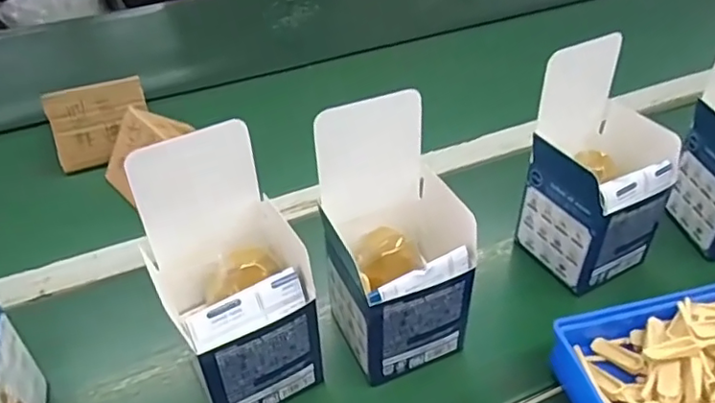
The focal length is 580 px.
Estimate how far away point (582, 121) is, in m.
0.419
